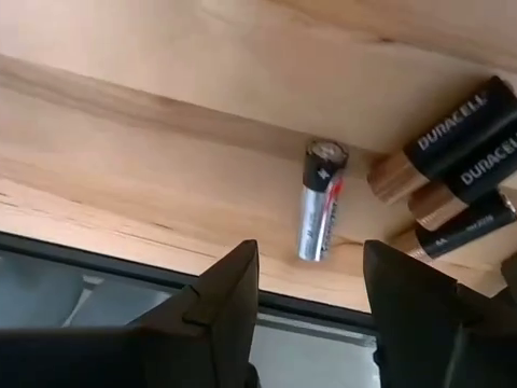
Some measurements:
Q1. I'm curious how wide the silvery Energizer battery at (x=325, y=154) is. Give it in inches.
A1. Edge to edge, the silvery Energizer battery at (x=325, y=154) spans 0.5 inches.

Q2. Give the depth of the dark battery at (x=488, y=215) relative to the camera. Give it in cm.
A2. From the lens, the dark battery at (x=488, y=215) is about 12.0 centimeters away.

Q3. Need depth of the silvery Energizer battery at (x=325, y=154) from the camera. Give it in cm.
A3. In this image, the depth of the silvery Energizer battery at (x=325, y=154) is roughly 11.7 centimeters.

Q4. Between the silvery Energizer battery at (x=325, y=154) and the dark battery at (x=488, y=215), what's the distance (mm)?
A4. The estimated distance from the dark battery at (x=488, y=215) to the silvery Energizer battery at (x=325, y=154) is 60 millimeters.

